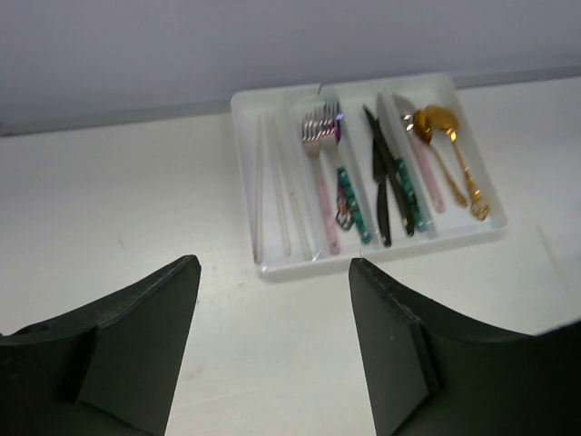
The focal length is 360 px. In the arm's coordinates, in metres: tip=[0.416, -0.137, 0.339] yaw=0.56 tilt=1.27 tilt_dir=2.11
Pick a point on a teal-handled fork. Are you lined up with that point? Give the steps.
Teal-handled fork: at (349, 215)
Spot straight below the gripper: (266, 334)
Error right in the picture ≈ 0.112 m
Error up in the picture ≈ 0.159 m
Picture right, in the arm's axes = (cos(yaw), sin(yaw)) = (cos(0.56), sin(0.56)) = (0.847, 0.531)
Picture up, in the arm's axes = (-sin(yaw), cos(yaw)) = (-0.531, 0.847)
Move = error right × picture right + error up × picture up = 0.112 × (0.847, 0.531) + 0.159 × (-0.531, 0.847) = (0.010, 0.194) m
New position = tip + move = (0.416, -0.137) + (0.010, 0.194) = (0.426, 0.057) m
Distance to move = √(0.010² + 0.194²) = 0.194 m
Lined up (within 0.02 m)? 0.194 ≥ 0.02, so no
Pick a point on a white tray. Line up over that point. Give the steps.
White tray: at (455, 227)
Spot straight below the gripper: (266, 334)
Error right in the picture ≈ 0.263 m
Error up in the picture ≈ 0.145 m
Picture right, in the arm's axes = (cos(yaw), sin(yaw)) = (cos(0.56), sin(0.56)) = (0.847, 0.531)
Picture up, in the arm's axes = (-sin(yaw), cos(yaw)) = (-0.531, 0.847)
Move = error right × picture right + error up × picture up = 0.263 × (0.847, 0.531) + 0.145 × (-0.531, 0.847) = (0.146, 0.262) m
New position = tip + move = (0.416, -0.137) + (0.146, 0.262) = (0.562, 0.125) m
Distance to move = √(0.146² + 0.262²) = 0.300 m
Lined up to begin with (within 0.02 m)? 0.300 ≥ 0.02, so no
